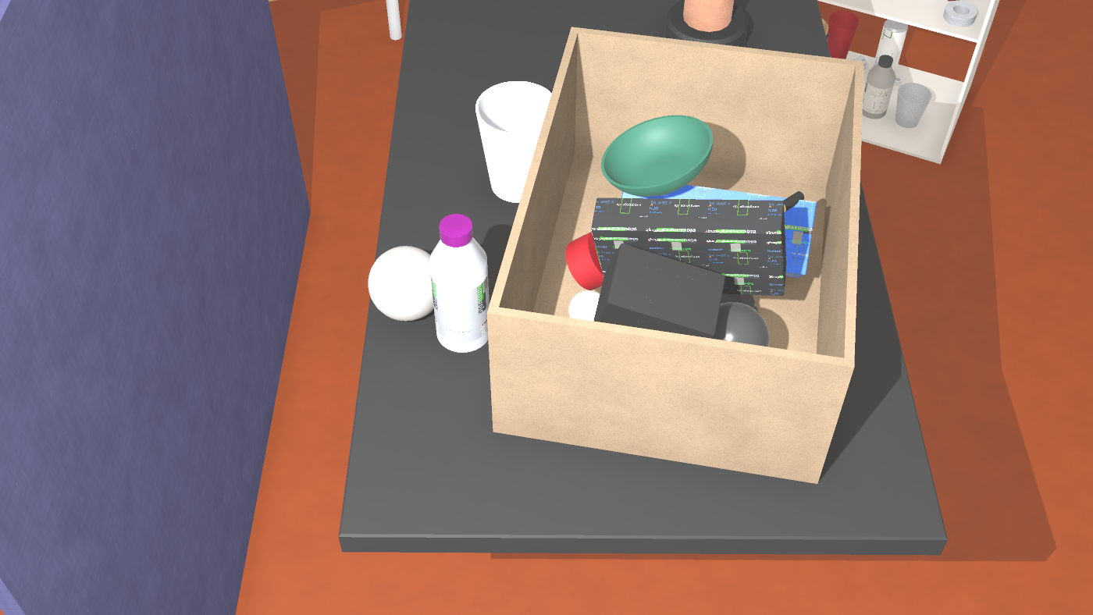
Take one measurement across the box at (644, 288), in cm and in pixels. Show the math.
Physical size: about 10.3 cm
Opposite edges: (603, 281), (719, 303)
Apparent size = sqrt((719 - 603)^2 + (303 - 281)^2) = 118 px
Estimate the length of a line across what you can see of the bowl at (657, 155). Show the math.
Physical size: about 11.2 cm
Opposite edges: (605, 177), (712, 134)
Apparent size = sqrt((712 - 605)^2 + (177 - 134)^2) = 115 px
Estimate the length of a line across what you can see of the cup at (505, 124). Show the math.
Physical size: about 10.9 cm
Opposite edges: (489, 179), (518, 81)
Apparent size = sqrt((518 - 489)^2 + (179 - 81)^2) = 102 px
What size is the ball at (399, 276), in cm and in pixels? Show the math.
Physical size: about 7.1 cm
Opposite edges: (397, 247), (402, 320)
Apparent size = sqrt((402 - 397)^2 + (320 - 247)^2) = 73 px
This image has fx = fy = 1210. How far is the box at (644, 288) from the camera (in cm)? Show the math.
Distance = focal length * physical size / apparent size = 1210 * 10.3 / 118 = 105.6 cm
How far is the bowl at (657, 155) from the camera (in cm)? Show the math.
Distance = focal length * physical size / apparent size = 1210 * 11.2 / 115 = 117.8 cm
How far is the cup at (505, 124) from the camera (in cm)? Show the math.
Distance = focal length * physical size / apparent size = 1210 * 10.9 / 102 = 129.3 cm
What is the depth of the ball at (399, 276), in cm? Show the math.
Distance = focal length * physical size / apparent size = 1210 * 7.1 / 73 = 117.7 cm
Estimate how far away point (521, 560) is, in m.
2.001
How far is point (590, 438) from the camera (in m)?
1.111
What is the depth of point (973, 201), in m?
2.562
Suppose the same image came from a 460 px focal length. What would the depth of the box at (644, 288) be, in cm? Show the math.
Distance = focal length * physical size / apparent size = 460 * 10.3 / 118 = 40.2 cm
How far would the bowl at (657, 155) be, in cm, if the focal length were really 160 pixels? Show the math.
Distance = focal length * physical size / apparent size = 160 * 11.2 / 115 = 15.6 cm
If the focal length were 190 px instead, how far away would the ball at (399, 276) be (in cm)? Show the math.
Distance = focal length * physical size / apparent size = 190 * 7.1 / 73 = 18.5 cm
